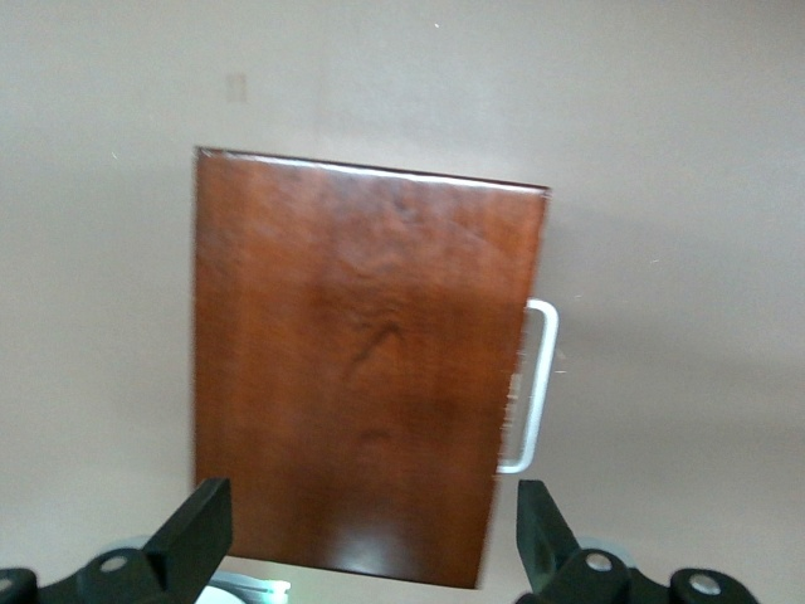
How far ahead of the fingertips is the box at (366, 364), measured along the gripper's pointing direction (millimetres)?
215mm

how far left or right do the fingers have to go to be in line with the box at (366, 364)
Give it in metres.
left: 0.021m

